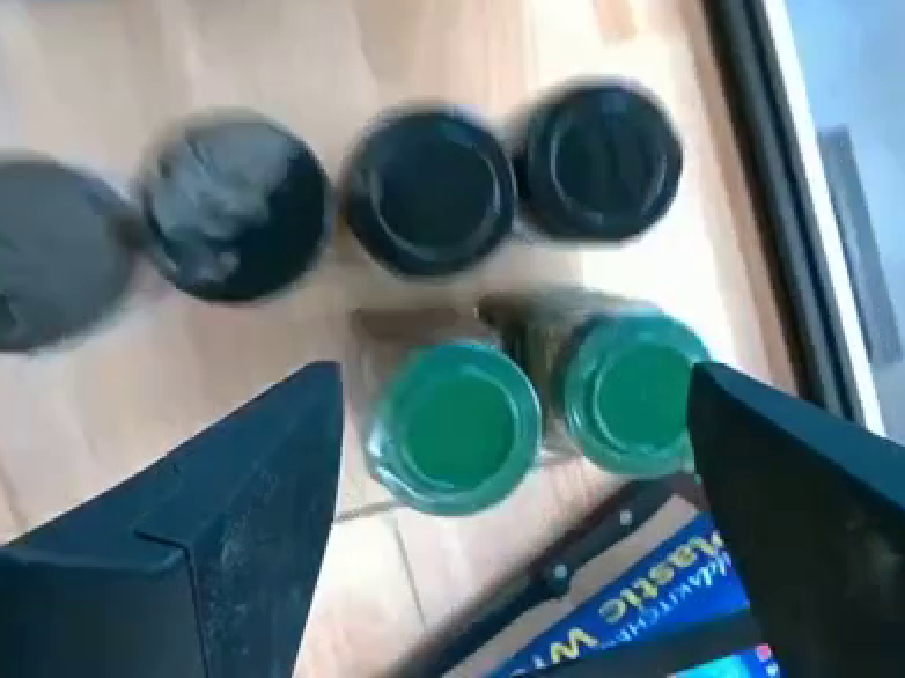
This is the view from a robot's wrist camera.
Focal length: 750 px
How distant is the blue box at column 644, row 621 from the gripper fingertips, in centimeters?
26.9 centimeters
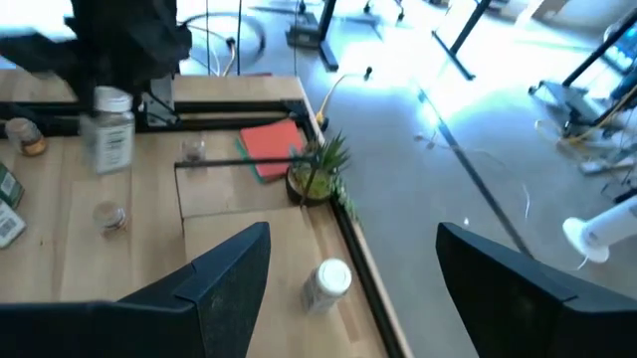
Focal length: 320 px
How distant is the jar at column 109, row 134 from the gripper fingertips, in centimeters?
39.9 centimeters
